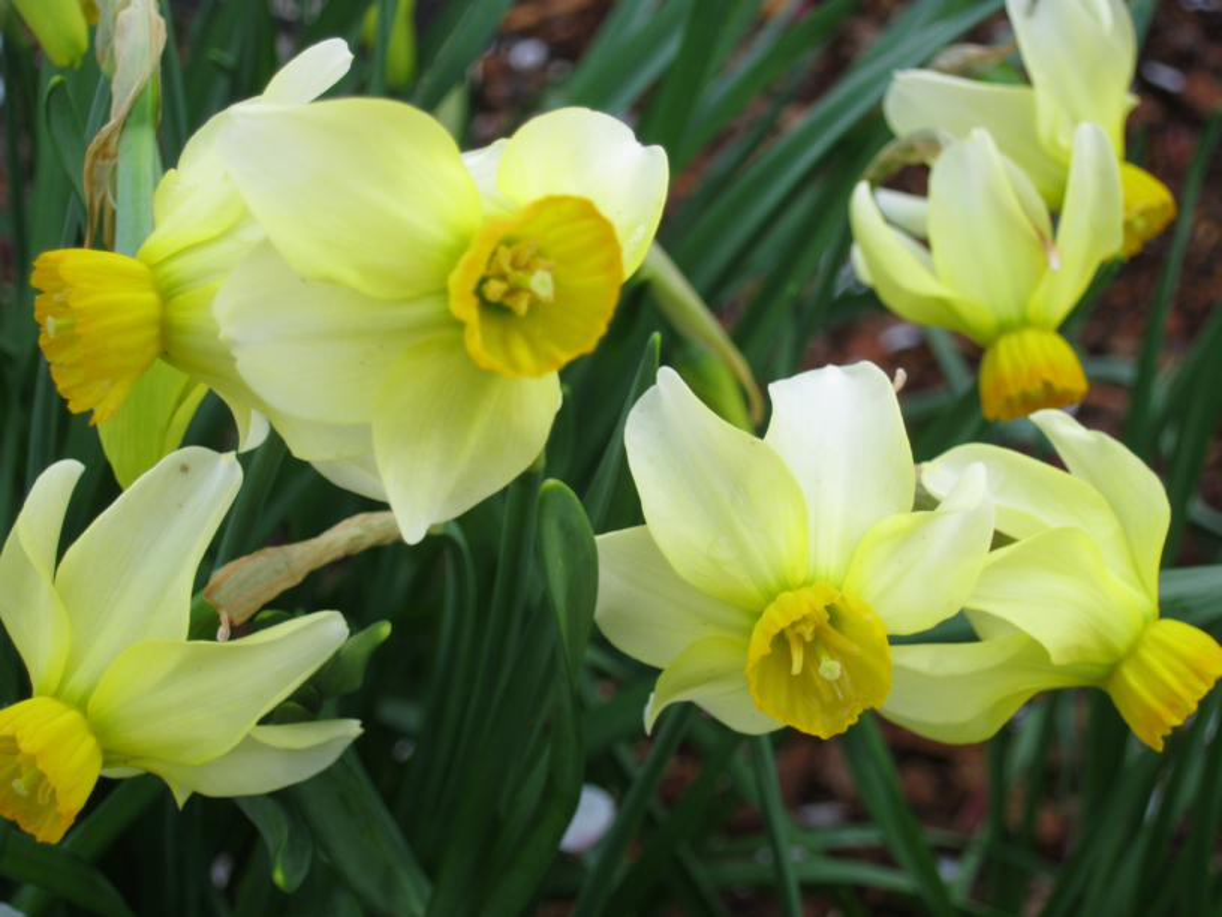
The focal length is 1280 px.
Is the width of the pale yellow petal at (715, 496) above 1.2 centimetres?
Yes.
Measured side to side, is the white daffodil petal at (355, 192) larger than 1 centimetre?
Yes.
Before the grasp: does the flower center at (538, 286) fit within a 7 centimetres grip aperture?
Yes.
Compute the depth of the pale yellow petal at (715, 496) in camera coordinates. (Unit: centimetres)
Roughly 19.0 centimetres.
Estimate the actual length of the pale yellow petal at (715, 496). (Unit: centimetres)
Roughly 3.6 centimetres.
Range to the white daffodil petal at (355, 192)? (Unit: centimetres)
Roughly 16.3 centimetres.
